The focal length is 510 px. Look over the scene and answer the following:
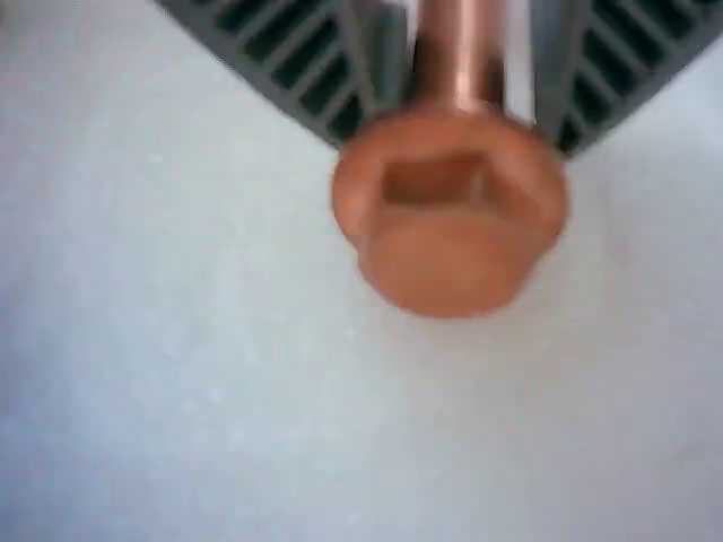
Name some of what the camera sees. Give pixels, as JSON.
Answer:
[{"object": "copper bolt", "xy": [452, 220]}]

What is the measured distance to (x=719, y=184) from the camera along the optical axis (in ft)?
0.371
